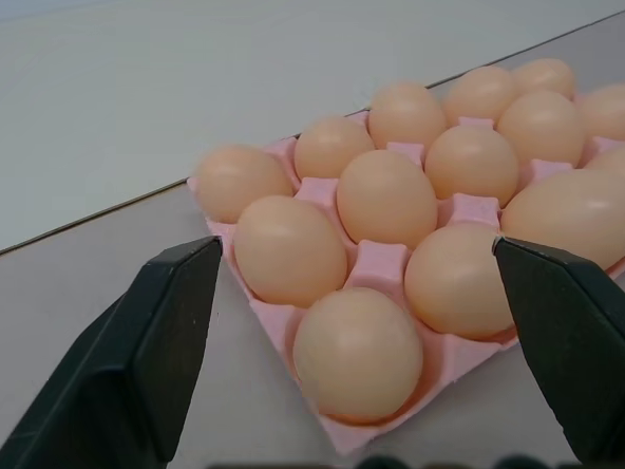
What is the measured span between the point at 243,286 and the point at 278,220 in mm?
27

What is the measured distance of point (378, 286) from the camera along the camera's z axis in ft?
0.483

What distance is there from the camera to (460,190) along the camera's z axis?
0.564ft

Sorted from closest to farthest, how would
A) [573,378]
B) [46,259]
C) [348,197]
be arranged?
[573,378] < [348,197] < [46,259]

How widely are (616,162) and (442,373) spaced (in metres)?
0.122

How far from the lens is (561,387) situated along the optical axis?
0.246ft

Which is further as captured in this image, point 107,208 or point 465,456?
point 107,208

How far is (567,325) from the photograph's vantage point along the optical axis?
0.073 meters

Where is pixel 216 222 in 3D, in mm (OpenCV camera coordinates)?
(-40, -5, 175)

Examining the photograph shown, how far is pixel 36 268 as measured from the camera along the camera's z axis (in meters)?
0.196

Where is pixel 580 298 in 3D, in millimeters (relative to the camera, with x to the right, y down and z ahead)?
(46, 11, 70)

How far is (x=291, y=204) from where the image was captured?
0.508ft

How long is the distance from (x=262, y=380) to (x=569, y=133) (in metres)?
0.176

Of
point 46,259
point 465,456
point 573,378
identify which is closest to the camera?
point 573,378

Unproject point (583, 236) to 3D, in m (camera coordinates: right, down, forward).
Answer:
(0.093, 0.001, 0.141)

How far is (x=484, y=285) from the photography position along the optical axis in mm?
129

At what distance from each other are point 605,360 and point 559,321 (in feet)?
0.041

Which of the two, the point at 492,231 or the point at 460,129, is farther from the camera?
the point at 460,129

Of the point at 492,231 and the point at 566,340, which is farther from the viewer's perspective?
the point at 492,231

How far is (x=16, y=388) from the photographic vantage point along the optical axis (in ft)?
0.507

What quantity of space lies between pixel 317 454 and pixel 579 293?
9.9 centimetres

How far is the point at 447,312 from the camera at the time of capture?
0.423 ft

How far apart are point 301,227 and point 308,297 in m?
0.025
